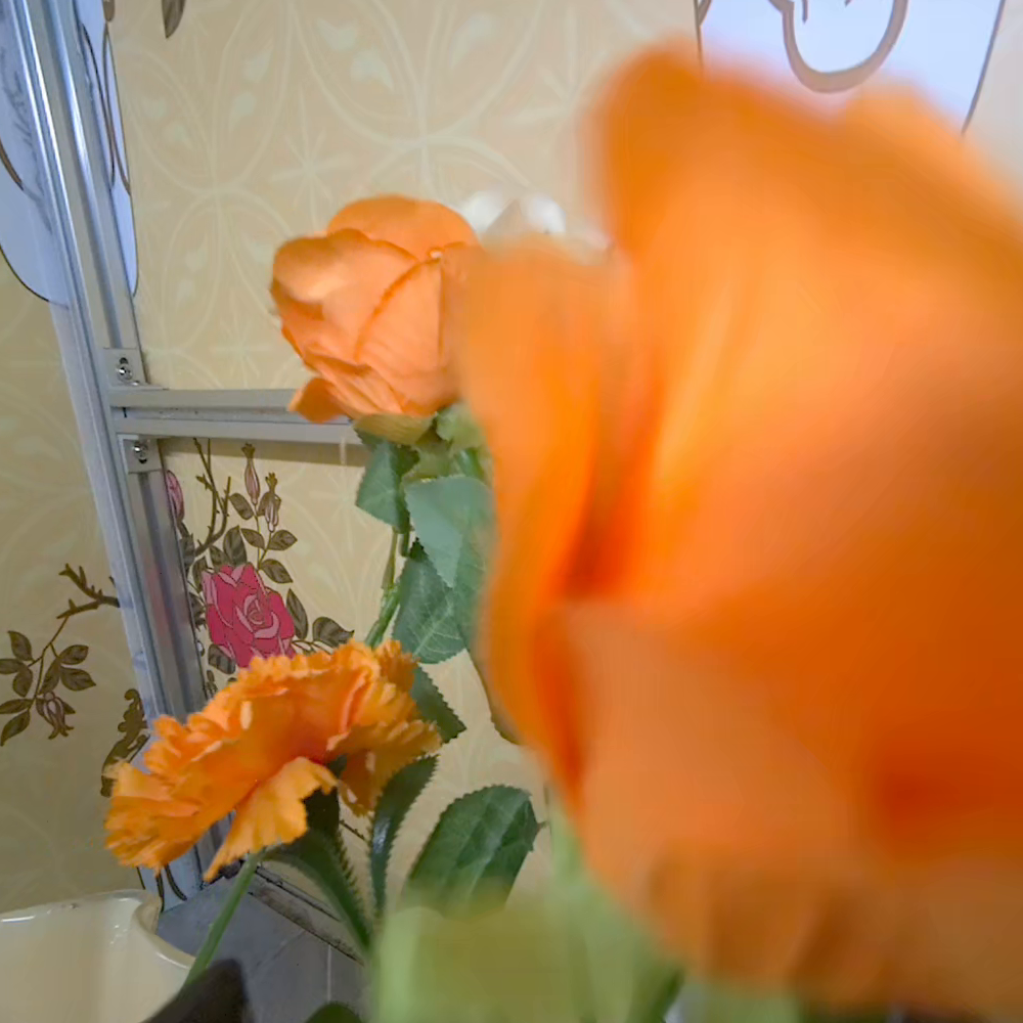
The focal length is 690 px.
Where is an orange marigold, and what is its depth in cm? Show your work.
Position in the image: (306, 712)
Edge pixels: (230, 682), (295, 837)
Size in the image = √((295 − 230)² + (837 − 682)²) = 168 px
Physical size ≈ 3.4 cm
Depth = focal length × physical size ÷ size in the image = 690 × 3.4 ÷ 168 = 14.0 cm
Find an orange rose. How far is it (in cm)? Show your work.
Position in the image: (361, 285)
Edge pixels: (275, 302), (442, 323)
Size in the image = √((442 − 275)² + (323 − 302)²) = 168 px
Physical size ≈ 4.4 cm
Depth = focal length × physical size ÷ size in the image = 690 × 4.4 ÷ 168 = 18.1 cm
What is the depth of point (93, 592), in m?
0.583
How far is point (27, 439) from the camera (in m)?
0.525
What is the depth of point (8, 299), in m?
0.501
